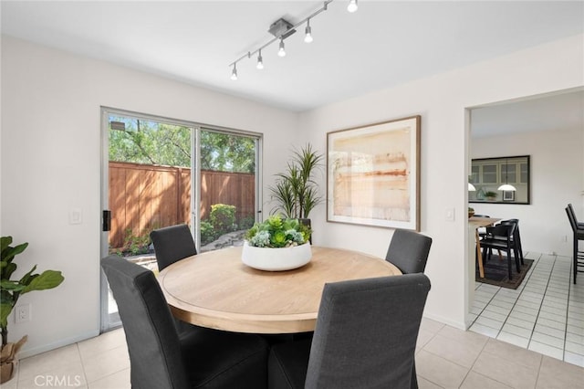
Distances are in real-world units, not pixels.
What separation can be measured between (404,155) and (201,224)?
244cm

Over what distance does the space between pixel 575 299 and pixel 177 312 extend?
4415 mm

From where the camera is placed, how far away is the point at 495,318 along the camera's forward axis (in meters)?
2.77

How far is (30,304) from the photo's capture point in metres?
2.14

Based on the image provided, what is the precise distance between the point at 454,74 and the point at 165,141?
3.01 metres

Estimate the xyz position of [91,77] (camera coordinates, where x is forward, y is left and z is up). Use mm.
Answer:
(2408, 1764, 1032)

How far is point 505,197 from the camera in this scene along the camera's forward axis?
5930 millimetres

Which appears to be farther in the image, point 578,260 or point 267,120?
point 578,260

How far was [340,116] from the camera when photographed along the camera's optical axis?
363 cm

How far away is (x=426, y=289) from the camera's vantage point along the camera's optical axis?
3.10 feet

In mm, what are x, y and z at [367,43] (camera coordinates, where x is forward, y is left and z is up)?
(2178, -599, 1202)

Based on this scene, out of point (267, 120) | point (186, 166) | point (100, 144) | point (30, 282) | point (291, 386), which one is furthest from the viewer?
point (267, 120)

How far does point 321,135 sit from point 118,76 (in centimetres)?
244

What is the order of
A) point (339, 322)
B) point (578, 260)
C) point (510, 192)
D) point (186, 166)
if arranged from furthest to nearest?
point (510, 192)
point (578, 260)
point (186, 166)
point (339, 322)

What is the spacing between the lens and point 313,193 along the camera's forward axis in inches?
155

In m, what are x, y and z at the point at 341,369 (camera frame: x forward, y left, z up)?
(0.92, -0.17, -0.59)

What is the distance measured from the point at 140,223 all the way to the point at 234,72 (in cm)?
176

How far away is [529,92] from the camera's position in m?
2.23

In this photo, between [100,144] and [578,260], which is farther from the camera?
[578,260]

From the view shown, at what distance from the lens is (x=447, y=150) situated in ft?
8.79

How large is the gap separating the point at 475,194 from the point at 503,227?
2.79 meters

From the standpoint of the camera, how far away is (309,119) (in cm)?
404

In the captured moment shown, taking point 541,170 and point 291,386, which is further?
point 541,170
